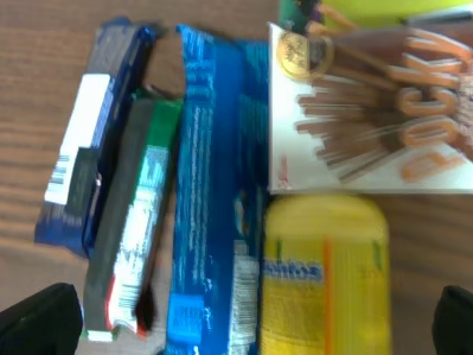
Pushing it toward the image centre, which direction does the dark blue pack at column 97, row 133 go: left or right?
right
Copying the photo's arrangement of the yellow pack at column 328, row 287 and the green-and-black pack at column 134, row 216 onto a shelf, which side would the yellow pack at column 328, row 287 occupy, left or right?
right
If the yellow pack at column 328, row 287 were stacked directly on top of the dark blue pack at column 97, row 133, which way would the yellow pack at column 328, row 287 have to shift sideways in the image: left or right?
left
